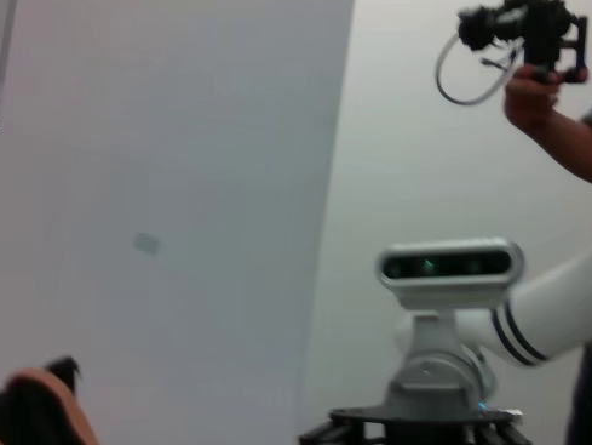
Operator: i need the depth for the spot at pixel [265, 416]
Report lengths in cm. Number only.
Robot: 81.1
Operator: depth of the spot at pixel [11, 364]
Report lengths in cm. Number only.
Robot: 80.9
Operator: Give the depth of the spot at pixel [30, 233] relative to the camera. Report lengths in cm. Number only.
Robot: 81.0
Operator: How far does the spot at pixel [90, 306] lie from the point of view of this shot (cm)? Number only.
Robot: 81.7
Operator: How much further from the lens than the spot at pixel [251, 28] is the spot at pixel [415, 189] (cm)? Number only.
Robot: 119.7
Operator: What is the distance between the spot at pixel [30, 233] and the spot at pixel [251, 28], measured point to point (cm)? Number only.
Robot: 33.6
